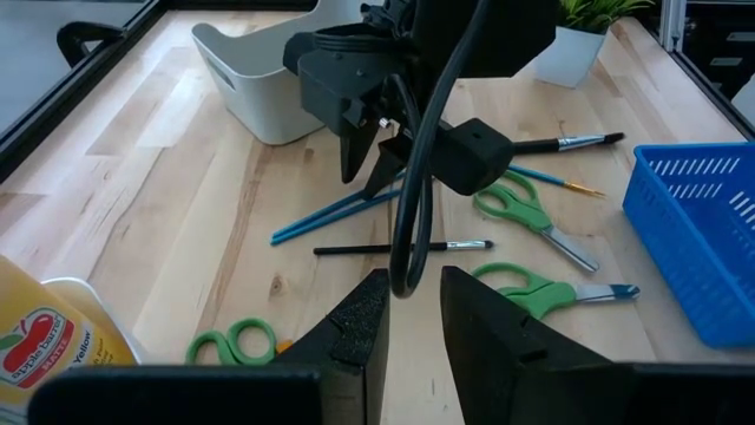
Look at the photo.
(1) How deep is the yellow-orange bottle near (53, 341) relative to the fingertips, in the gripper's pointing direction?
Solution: Approximately 3.2 cm
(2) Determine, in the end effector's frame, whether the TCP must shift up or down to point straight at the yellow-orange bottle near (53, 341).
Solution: Down
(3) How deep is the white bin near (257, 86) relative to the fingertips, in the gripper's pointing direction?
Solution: Approximately 24.7 cm
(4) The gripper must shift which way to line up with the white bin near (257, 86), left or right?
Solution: Left
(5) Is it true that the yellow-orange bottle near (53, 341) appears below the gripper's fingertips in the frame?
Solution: Yes
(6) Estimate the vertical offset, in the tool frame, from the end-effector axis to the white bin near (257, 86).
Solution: Up by 4.9 cm
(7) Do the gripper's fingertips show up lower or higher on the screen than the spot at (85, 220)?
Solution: Lower
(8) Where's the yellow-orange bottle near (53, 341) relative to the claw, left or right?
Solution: Left
